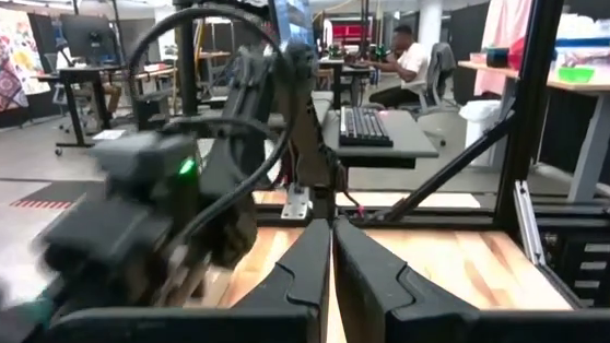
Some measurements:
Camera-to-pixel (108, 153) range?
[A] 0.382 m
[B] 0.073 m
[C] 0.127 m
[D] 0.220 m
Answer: [D] 0.220 m
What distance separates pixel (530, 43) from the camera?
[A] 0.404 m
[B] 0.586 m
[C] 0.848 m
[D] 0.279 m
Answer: [B] 0.586 m
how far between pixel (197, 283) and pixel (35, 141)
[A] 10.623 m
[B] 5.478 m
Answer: [B] 5.478 m
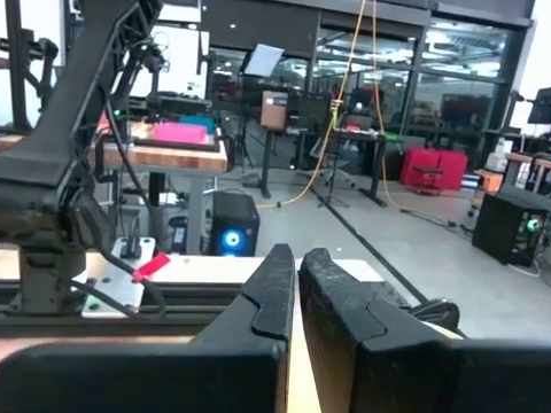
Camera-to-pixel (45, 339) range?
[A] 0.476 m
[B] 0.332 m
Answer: [B] 0.332 m
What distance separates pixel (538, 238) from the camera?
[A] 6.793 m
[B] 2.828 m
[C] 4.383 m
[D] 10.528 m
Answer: [B] 2.828 m
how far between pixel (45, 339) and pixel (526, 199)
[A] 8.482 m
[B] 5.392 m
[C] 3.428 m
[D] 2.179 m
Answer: [C] 3.428 m
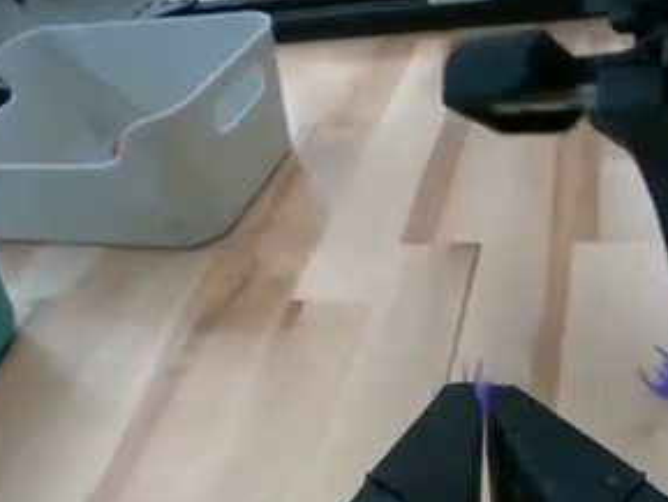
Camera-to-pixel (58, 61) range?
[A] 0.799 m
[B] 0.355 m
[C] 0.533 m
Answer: [C] 0.533 m
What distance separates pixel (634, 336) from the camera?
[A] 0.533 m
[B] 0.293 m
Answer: [B] 0.293 m
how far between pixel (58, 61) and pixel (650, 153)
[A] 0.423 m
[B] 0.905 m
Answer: [A] 0.423 m
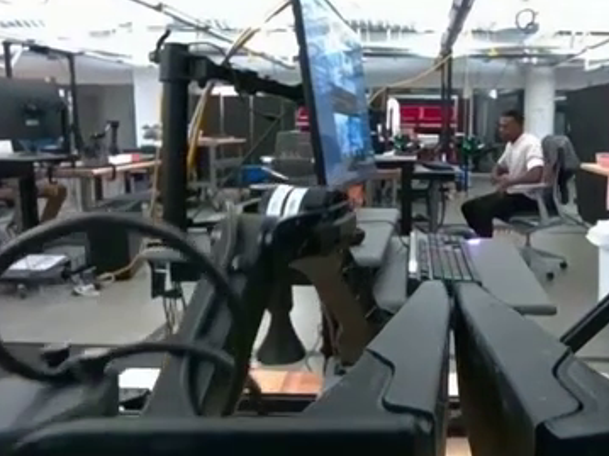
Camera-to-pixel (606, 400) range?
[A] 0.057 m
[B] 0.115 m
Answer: [A] 0.057 m
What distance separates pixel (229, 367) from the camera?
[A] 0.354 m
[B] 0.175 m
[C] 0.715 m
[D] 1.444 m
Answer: [A] 0.354 m
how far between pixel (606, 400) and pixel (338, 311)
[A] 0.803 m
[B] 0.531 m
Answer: [B] 0.531 m
